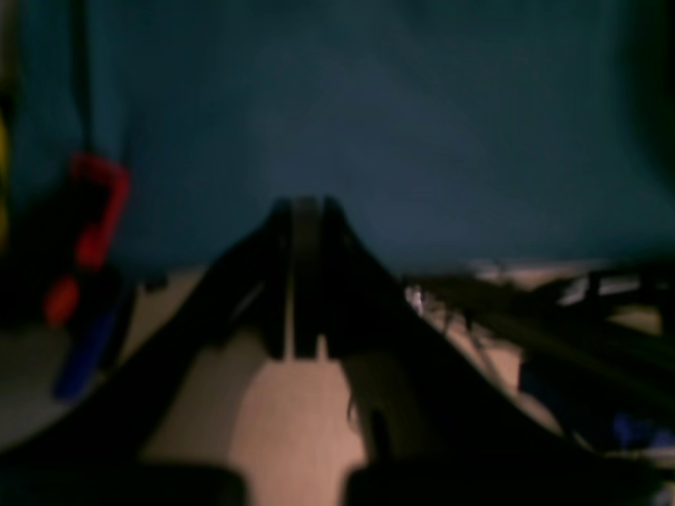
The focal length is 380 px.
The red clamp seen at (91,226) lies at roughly 19.4 centimetres from the camera.
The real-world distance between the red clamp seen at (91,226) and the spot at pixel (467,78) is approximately 22.2 centimetres.
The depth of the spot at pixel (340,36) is 21.3 centimetres.
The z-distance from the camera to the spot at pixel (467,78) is 22.0 centimetres.
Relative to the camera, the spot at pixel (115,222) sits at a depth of 20.6 centimetres.
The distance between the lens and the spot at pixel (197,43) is 20.6 centimetres.
